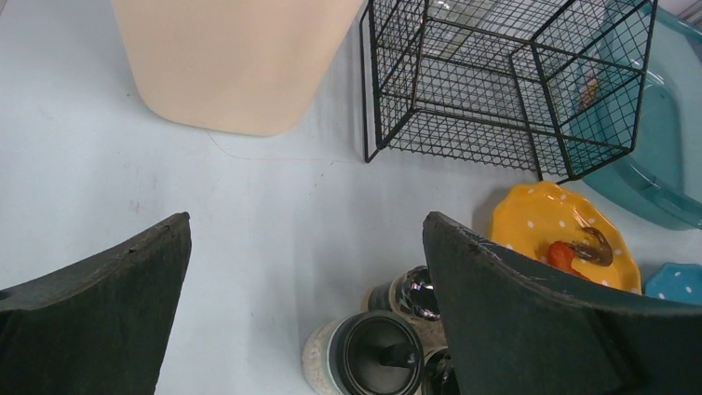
Input: Distance from the end of the fingers to the black cap at <377, 362>, please. In mm, please. Leave out the unit.
Output: 160
